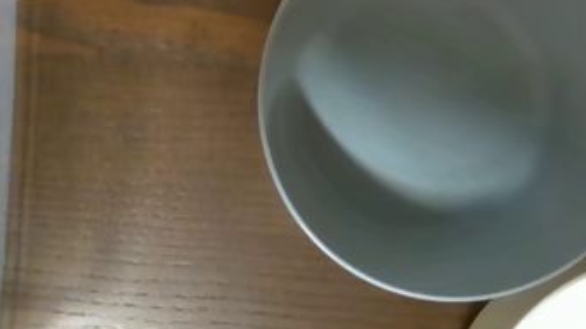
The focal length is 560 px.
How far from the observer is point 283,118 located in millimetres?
204

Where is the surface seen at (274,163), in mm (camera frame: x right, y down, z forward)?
(-6, 0, 171)

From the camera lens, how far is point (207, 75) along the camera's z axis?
0.687 ft

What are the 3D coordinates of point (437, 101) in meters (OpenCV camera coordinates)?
(0.053, -0.023, 0.217)

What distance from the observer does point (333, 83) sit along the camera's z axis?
21.3 centimetres

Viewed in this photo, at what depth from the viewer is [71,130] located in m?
0.205

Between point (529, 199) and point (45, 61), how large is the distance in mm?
183

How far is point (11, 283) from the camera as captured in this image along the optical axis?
205mm

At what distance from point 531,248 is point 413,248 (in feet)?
0.122

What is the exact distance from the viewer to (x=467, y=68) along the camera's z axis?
218 mm

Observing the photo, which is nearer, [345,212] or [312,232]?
[312,232]

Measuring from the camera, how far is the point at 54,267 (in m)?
0.206

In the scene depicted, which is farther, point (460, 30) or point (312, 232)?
point (460, 30)

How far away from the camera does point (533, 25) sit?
218 mm

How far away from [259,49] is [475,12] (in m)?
0.080

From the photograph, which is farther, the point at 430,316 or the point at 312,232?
the point at 430,316

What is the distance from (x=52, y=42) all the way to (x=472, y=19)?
15.4 cm

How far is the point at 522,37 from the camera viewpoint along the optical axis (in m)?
0.220

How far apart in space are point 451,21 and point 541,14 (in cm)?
3.0

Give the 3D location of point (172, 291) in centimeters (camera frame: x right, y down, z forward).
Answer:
(-4.7, 4.9, 21.1)
